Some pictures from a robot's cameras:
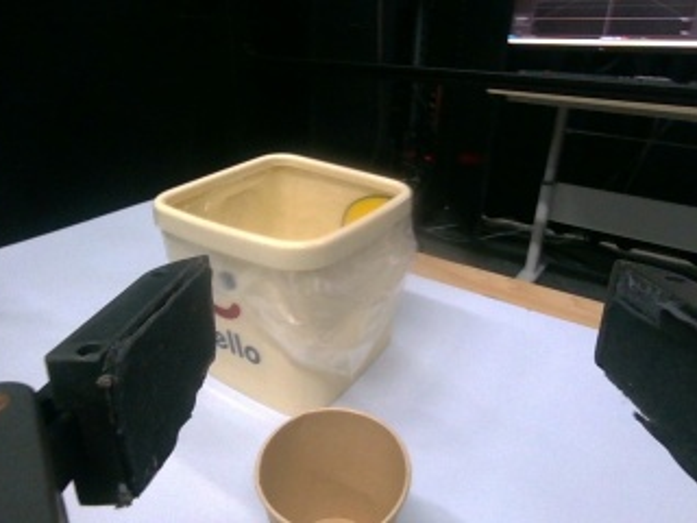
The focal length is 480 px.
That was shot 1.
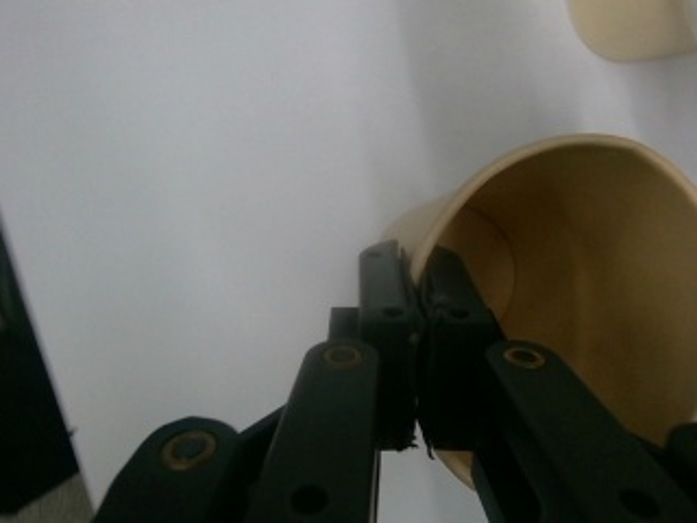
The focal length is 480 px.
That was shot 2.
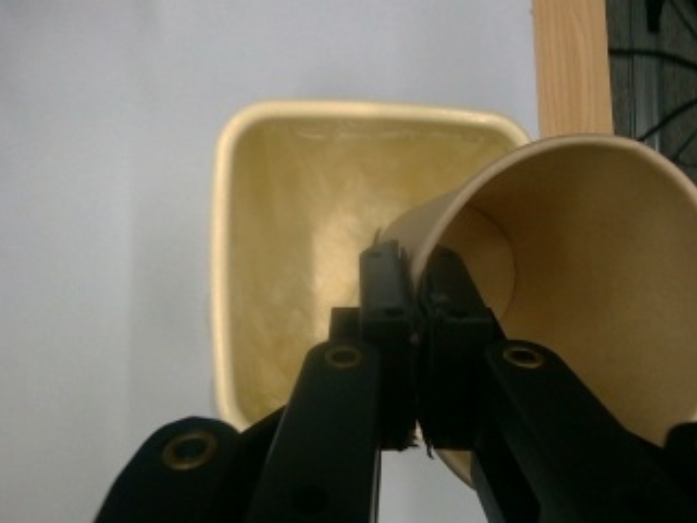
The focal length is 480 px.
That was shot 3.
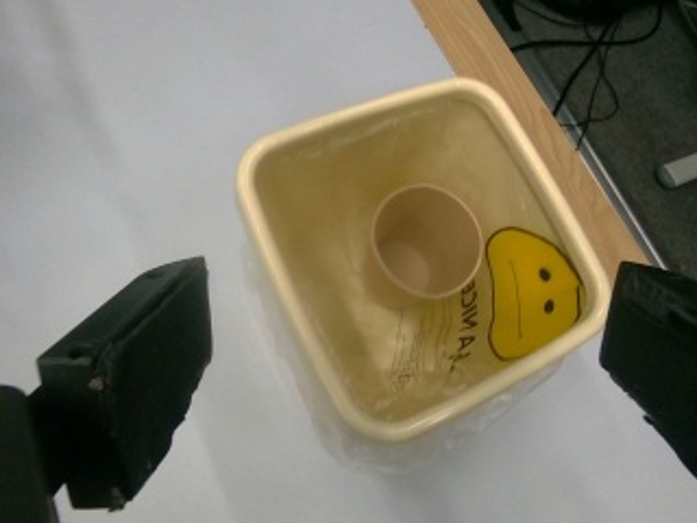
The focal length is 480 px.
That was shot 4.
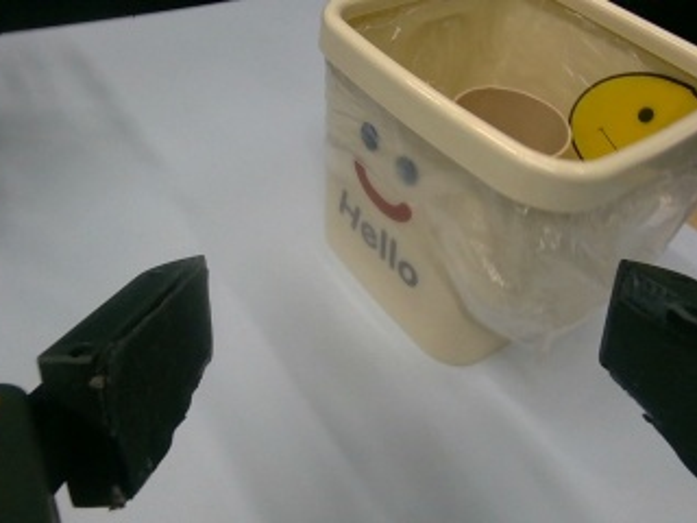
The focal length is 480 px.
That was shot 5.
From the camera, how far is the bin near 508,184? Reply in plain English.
The bin near 508,184 sits about 6.5 in away.
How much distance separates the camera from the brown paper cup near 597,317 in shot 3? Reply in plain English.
6.2 in, roughly.
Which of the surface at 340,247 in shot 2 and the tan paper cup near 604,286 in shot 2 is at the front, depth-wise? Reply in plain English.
The nearer one is the tan paper cup near 604,286 in shot 2.
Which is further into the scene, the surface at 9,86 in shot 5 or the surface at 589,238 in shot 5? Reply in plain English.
The surface at 9,86 in shot 5 is deeper.
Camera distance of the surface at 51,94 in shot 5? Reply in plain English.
Approximately 16.0 in.
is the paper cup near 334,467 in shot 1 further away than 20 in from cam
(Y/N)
N
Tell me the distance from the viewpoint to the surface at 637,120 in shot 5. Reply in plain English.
Close to 10.3 in.
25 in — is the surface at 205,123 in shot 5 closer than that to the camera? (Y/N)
Y
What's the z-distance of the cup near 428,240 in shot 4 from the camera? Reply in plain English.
Maybe 13.9 in.
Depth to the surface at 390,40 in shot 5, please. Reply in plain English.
About 10.0 in from the camera.
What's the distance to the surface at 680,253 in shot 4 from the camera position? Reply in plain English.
Maybe 48.5 in.
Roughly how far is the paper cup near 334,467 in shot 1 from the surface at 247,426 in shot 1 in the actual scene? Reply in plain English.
Roughly 4.2 in.
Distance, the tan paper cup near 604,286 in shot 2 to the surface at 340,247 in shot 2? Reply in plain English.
Best guess: 4.0 in.
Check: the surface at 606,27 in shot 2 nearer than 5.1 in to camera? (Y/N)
N
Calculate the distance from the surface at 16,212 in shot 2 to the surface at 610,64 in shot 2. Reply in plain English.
roughly 9.9 in
